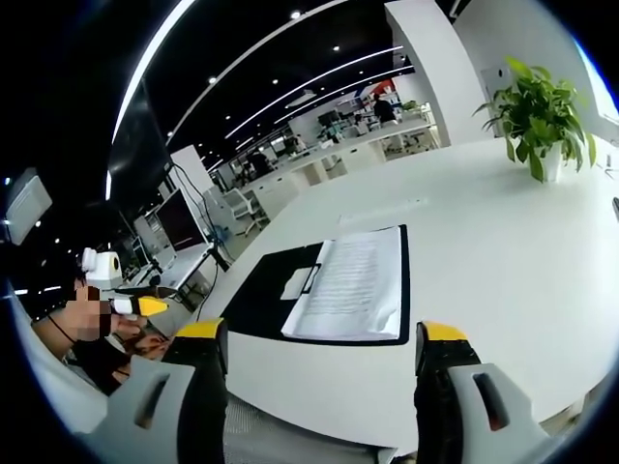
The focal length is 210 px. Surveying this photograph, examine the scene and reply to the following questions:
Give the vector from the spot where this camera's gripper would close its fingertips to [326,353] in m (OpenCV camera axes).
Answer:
(0.009, 0.125, 0.163)

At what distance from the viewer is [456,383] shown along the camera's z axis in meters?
0.063

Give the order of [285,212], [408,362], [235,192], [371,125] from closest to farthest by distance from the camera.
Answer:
[408,362] < [285,212] < [235,192] < [371,125]

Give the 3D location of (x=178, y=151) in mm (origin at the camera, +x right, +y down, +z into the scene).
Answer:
(-3282, -2004, 3669)

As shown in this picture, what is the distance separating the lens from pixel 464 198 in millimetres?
451

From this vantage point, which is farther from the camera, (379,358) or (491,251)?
(491,251)

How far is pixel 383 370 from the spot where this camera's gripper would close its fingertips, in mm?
176

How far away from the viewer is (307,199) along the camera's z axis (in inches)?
42.62

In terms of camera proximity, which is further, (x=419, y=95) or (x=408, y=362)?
(x=419, y=95)

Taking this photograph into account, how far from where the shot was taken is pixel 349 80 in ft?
16.424

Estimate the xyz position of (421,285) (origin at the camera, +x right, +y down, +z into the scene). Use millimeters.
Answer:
(179, 85, 315)

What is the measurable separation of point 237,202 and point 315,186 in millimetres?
2468

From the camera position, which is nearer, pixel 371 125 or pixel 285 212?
pixel 285 212

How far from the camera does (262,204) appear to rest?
3.129m

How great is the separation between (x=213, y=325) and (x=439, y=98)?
296.5 cm

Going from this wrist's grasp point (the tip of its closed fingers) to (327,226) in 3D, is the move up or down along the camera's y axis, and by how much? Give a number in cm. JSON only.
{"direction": "up", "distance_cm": 9.5}

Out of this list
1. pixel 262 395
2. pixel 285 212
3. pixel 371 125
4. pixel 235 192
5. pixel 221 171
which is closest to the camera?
pixel 262 395

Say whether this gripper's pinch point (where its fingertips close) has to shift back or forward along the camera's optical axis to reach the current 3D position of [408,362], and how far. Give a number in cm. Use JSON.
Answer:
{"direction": "forward", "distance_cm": 9.0}

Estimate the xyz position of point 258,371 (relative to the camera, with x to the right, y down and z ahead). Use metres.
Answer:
(-0.108, 0.246, 0.300)

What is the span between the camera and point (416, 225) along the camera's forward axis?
1.518 ft

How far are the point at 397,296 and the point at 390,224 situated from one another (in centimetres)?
25.8

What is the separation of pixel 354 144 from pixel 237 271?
228.7 centimetres

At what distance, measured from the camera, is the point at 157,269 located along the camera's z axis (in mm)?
1221

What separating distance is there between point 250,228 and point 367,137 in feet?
8.090

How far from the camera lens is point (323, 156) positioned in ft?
8.587

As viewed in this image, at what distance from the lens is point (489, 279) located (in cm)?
24.0

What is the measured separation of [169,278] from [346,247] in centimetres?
65.9
